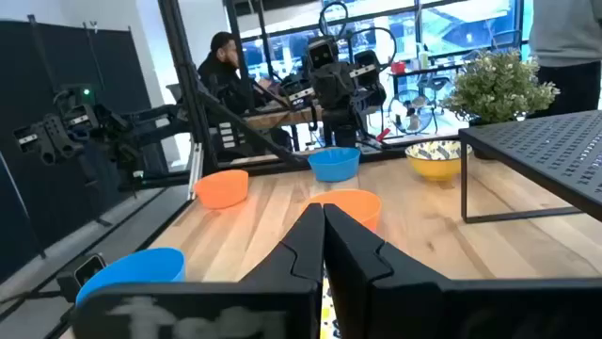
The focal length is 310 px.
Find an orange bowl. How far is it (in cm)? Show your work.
Pixel: (216, 198)
Endpoints: (198, 196), (248, 182)
Size in the image = sqrt((248 - 198)^2 + (196 - 182)^2) = 52 px
Actual size: about 10.5 cm
Depth = focal length * actual size / size in the image = 310 * 10.5 / 52 = 62.6 cm
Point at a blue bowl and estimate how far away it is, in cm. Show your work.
Pixel: (343, 164)
Endpoints: (309, 164), (357, 164)
Size in the image = 357 - 309 = 48 px
Actual size: about 10.3 cm
Depth = focal length * actual size / size in the image = 310 * 10.3 / 48 = 66.5 cm
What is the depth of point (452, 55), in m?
3.86
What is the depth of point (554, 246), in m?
0.36
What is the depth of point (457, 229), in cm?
42.5
